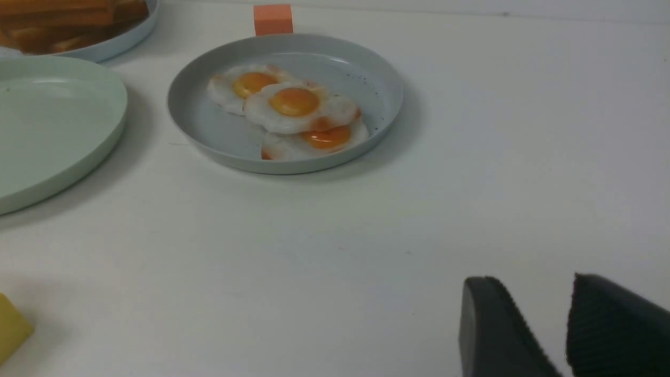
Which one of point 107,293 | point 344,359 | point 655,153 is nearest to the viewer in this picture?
point 344,359

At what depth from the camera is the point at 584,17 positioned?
529mm

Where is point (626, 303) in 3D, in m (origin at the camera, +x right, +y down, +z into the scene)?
(0.056, 0.022, 0.092)

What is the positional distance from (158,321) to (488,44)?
0.402 metres

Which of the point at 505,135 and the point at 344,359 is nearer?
the point at 344,359

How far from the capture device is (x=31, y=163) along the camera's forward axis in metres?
0.351

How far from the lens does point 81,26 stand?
0.459 metres

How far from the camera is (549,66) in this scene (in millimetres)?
455

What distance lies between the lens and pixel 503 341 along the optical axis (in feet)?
0.277

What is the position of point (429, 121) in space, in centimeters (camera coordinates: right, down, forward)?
(7.7, -5.5, 39.3)

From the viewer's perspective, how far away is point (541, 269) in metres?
0.283

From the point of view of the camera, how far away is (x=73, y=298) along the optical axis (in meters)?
0.271

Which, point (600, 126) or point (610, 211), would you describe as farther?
point (600, 126)

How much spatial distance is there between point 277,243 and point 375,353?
9.3cm

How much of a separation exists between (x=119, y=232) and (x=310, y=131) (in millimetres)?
147

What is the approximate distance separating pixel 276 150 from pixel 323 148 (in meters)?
0.035

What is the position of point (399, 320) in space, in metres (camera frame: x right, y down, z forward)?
(0.035, 0.071, 0.259)

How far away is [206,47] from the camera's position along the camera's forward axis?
0.483m

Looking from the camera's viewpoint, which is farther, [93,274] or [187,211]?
[187,211]

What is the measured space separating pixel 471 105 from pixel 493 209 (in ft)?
0.405

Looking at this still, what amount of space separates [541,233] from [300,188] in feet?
0.525

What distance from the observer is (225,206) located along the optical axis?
323 mm

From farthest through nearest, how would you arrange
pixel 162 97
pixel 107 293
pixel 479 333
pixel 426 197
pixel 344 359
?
pixel 162 97 > pixel 426 197 > pixel 107 293 > pixel 344 359 > pixel 479 333
